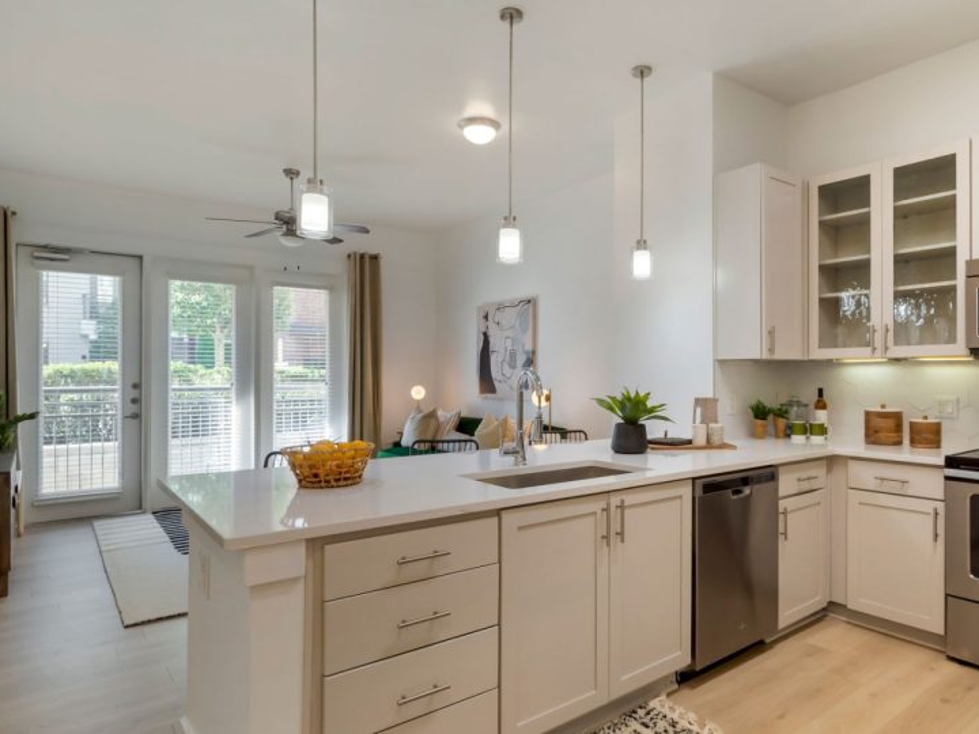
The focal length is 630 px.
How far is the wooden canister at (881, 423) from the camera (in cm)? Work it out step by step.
Opposite edges: (882, 405), (882, 446)
Real size: about 20.6 cm
Apparent size = 446 - 405 = 41 px
Distance from the camera = focal length * real size / apparent size = 630 * 20.6 / 41 = 316.5 cm
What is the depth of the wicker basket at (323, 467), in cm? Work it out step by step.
Opposite edges: (283, 455), (373, 453)
Real size: about 27.5 cm
Apparent size = sqrt((373 - 283)^2 + (455 - 453)^2) = 90 px
Distance from the camera = focal length * real size / apparent size = 630 * 27.5 / 90 = 192.5 cm
